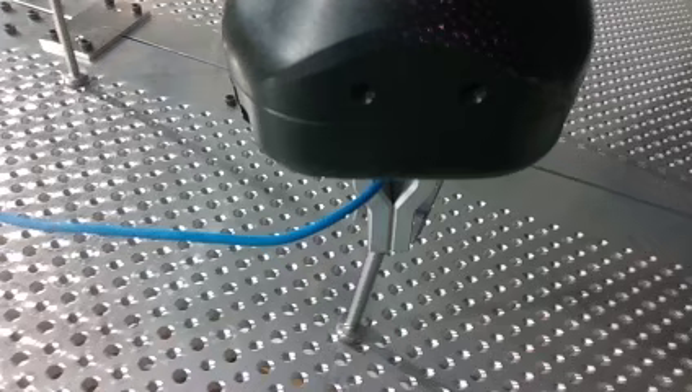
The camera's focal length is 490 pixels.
* **the spot at pixel 599,196 to the thin post @ 359,298 straight line:** 275 millimeters
* **larger camera distance the thin post @ 359,298 or the spot at pixel 599,196:** The spot at pixel 599,196
* **camera-nearest of the spot at pixel 152,64 and the spot at pixel 70,121:** The spot at pixel 70,121
* **camera range to the spot at pixel 544,245:** 383 millimeters
* **the spot at pixel 652,141 depth (from camera):** 512 millimeters
* **the spot at pixel 242,255 camera depth:** 328 millimeters
